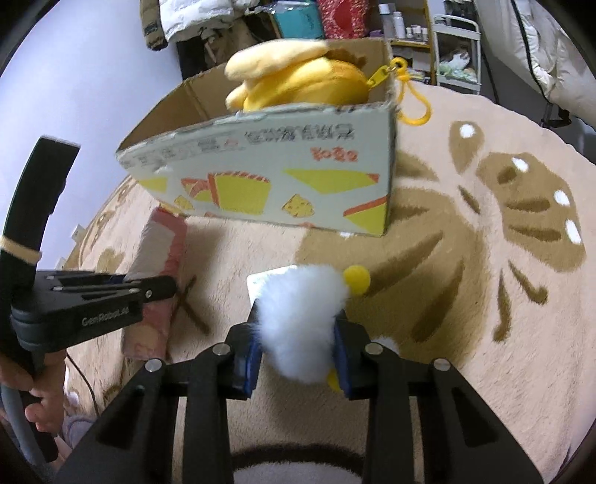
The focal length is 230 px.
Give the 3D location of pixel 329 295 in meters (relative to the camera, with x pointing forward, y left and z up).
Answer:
(0.106, -0.015, -0.023)

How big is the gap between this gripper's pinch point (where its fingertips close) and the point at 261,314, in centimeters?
3.3

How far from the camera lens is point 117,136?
801 millimetres

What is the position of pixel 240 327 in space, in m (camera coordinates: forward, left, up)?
(0.094, 0.025, -0.035)

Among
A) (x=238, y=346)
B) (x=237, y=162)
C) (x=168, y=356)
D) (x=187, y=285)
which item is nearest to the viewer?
(x=238, y=346)

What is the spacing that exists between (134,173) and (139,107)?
113.5 centimetres

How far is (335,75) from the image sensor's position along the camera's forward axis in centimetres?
9.2

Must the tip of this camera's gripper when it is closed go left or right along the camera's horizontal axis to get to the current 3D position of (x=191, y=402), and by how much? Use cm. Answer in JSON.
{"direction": "left", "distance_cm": 3.2}

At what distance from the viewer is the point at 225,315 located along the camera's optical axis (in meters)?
0.168

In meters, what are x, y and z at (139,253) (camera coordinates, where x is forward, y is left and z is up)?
(0.161, 0.132, -0.006)

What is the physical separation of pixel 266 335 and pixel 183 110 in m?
0.281

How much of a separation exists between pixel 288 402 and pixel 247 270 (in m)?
0.107

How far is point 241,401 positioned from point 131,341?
9.4 cm

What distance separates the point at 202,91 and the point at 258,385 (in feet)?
1.002

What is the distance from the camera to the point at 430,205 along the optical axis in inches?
6.50

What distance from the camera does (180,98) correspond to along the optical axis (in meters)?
0.216

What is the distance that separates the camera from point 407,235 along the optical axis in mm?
160

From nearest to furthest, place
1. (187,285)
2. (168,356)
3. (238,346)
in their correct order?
(238,346), (168,356), (187,285)

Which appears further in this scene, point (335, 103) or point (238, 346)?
point (335, 103)

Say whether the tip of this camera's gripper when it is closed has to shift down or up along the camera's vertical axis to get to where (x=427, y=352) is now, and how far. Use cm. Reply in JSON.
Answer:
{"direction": "down", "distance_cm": 2.9}

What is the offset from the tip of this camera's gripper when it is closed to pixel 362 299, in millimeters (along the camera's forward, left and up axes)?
(19, -43, 1)

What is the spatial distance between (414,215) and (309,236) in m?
0.087

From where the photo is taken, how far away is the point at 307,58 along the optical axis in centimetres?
8.5

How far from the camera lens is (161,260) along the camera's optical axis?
0.175 meters

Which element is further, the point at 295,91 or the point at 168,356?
the point at 168,356

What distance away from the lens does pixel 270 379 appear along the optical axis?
13.5 centimetres

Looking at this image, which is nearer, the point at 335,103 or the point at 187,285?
the point at 335,103
